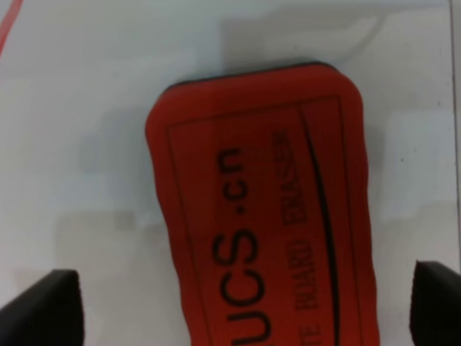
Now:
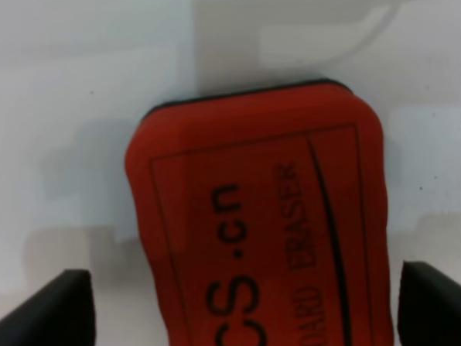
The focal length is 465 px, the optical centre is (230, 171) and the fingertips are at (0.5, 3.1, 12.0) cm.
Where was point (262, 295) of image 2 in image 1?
[260, 247]
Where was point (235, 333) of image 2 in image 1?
[237, 281]
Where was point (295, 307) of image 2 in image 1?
[289, 259]
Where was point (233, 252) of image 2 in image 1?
[236, 208]
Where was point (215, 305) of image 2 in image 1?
[220, 255]
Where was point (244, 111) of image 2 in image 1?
[247, 88]
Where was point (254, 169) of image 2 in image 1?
[253, 138]
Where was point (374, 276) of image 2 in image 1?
[356, 232]
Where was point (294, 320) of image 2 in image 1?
[288, 271]
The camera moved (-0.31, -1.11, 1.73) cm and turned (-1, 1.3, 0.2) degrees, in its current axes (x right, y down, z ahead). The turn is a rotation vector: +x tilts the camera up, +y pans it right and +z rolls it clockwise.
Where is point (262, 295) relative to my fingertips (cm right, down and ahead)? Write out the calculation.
Match in image 1: (260, 247)
Lens distortion: small
With the camera's turn undone = (260, 247) rotated by (1, -1.3, -0.2) degrees = (250, 239)
Parallax in y = 239 - 295 = -56 px
Pixels from centre = 239 - 171 = 68 px
Depth = (focal length · move down - pixels from centre · move ahead) / parallax = (465 · (-1.11) - 68 · 1.73) / (-56) = (-516.15 - 117.64) / (-56) = -633.79 / (-56) = 11.3 cm
Right of the camera = (x - centre x) · depth / focal length = (262 - 230) · 11.3 / 465 = 0.8 cm
Down from the camera = (y - centre y) · depth / focal length = (295 - 171) · 11.3 / 465 = 3.0 cm
Offset = (right, down, depth) - fingertips = (0.8, 3.0, 11.3) - (0.5, 3.1, 12.0) = (0.3, -0.1, -0.7) cm
Is that point where the fingertips would close? yes
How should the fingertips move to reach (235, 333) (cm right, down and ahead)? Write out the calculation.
Match in image 1: (237, 281)
Lens distortion: small
With the camera's turn undone = (237, 281) rotated by (1, -1.3, -0.2) degrees = (227, 272)
Parallax in y = 272 - 333 = -61 px
Pixels from centre = 272 - 171 = 101 px
Depth = (focal length · move down - pixels from centre · move ahead) / parallax = (465 · (-1.11) - 101 · 1.73) / (-61) = (-516.15 - 174.73) / (-61) = -690.88 / (-61) = 11.3 cm
Right of the camera = (x - centre x) · depth / focal length = (235 - 230) · 11.3 / 465 = 0.1 cm
Down from the camera = (y - centre y) · depth / focal length = (333 - 171) · 11.3 / 465 = 3.9 cm
Offset = (right, down, depth) - fingertips = (0.1, 3.9, 11.3) - (0.5, 3.1, 12.0) = (-0.4, 0.8, -0.7) cm
Is that point where the fingertips would close? yes
